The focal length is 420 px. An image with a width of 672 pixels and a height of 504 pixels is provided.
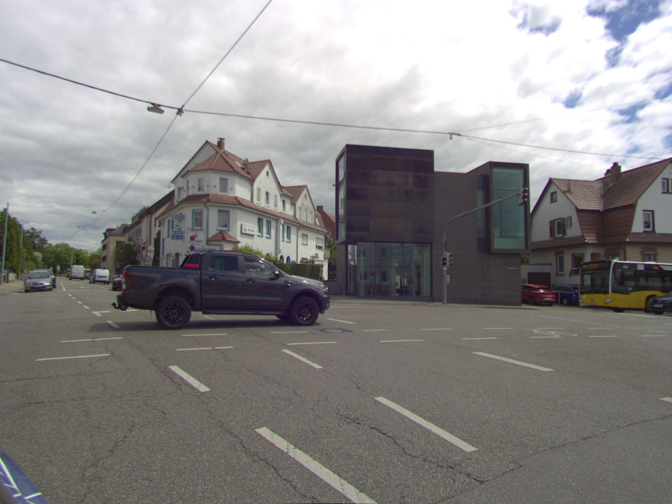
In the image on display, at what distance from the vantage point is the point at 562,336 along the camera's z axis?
10.7 meters

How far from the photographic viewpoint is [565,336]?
421 inches

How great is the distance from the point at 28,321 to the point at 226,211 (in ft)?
86.2

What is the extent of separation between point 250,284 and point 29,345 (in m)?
4.49

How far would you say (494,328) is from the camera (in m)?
12.1

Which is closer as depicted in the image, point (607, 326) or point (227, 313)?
point (227, 313)

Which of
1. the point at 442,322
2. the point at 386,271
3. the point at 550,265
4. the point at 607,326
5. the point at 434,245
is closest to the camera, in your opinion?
the point at 442,322

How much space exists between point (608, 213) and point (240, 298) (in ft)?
108

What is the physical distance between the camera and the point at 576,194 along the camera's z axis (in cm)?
3461

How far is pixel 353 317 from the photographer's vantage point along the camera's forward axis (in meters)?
13.9

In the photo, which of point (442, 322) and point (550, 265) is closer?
point (442, 322)

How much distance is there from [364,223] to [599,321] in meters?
14.4

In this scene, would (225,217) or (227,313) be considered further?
(225,217)

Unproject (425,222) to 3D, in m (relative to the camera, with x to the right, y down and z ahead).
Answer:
(5.91, -1.88, 27.85)

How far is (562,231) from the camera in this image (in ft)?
115

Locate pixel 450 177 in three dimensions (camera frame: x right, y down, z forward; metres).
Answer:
(7.84, -4.97, 28.95)

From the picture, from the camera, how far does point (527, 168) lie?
2944 cm

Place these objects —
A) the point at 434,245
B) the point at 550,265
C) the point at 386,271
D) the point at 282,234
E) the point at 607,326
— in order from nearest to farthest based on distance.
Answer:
the point at 607,326 → the point at 434,245 → the point at 550,265 → the point at 282,234 → the point at 386,271

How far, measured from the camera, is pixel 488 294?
2882 centimetres

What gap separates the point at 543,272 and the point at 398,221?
54.0 ft

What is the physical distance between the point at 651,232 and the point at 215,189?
3438 cm

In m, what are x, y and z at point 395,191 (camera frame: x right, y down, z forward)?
(3.91, -3.85, 27.56)

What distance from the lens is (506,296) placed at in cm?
2913
